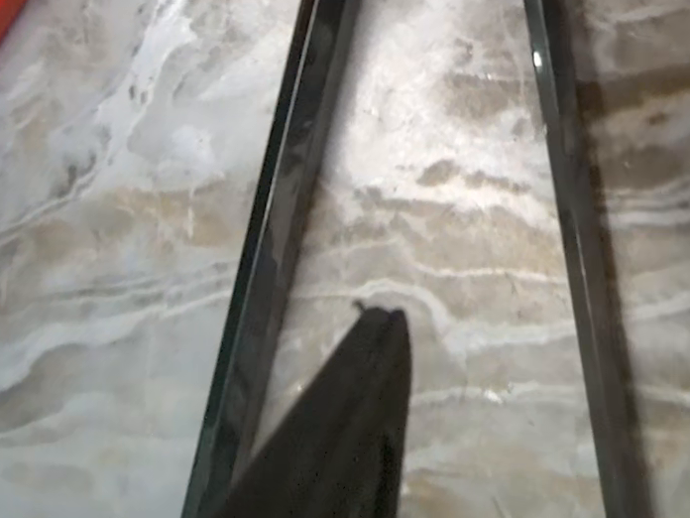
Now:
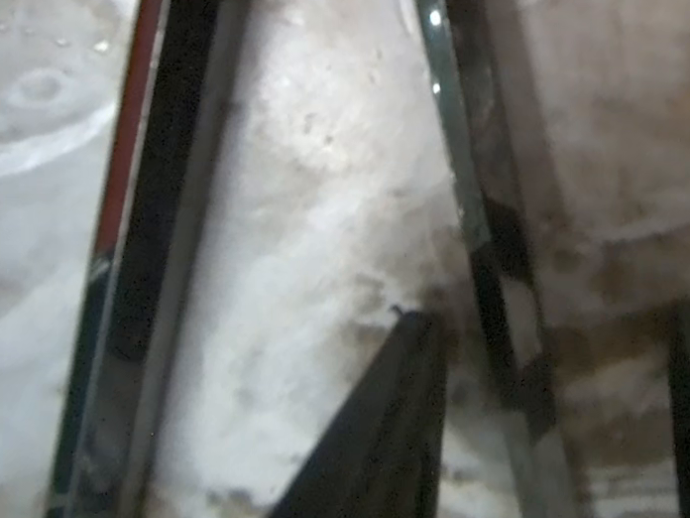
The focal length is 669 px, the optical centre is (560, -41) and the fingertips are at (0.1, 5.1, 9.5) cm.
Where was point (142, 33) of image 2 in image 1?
out of view
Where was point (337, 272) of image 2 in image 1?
[443, 36]
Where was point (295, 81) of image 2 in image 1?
out of view
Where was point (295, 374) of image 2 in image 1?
[414, 107]
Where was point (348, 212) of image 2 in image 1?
out of view
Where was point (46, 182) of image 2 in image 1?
out of view
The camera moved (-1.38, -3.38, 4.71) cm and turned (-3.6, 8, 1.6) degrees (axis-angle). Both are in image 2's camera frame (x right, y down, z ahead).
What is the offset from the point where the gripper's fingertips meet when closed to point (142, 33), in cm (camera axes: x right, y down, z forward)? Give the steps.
Same point in image 1: out of view, so can't triangulate
Depth ≈ 8.1 cm
Right of the camera = (x - centre x) * depth / focal length = (142 - 560) * 8.1 / 669 = -5.1 cm
Down from the camera = (y - centre y) * depth / focal length = (33 - (-41)) * 8.1 / 669 = 0.9 cm
From the fingertips = (right, down, depth) - fingertips = (-5.1, 0.9, 8.1) - (0.1, 5.1, 9.5) = (-5.2, -4.2, -1.4) cm
Between the fingers? no
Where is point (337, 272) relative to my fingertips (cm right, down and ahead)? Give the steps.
Same point in image 1: (443, 36)
Lens distortion: small
Without the rotation = (443, 36) rotated by (3.6, -8, -1.6) degrees = (346, 0)
Shift in y = 0 - 272 = -272 px
Pixels from centre = 0 - (-41) = 41 px
Depth = (focal length * move down - pixels from centre * move ahead) / shift = (669 * (-3.38) - 41 * 4.71) / (-272) = (-2261.22 - 193.11) / (-272) = -2454.33 / (-272) = 9.0 cm
Right of the camera ≈ -3.0 cm
Down from the camera ≈ 3.9 cm
From the fingertips = (right, down, depth) - fingertips = (-3.0, 3.9, 9.0) - (0.1, 5.1, 9.5) = (-3.1, -1.2, -0.5) cm
Between the fingers? maybe
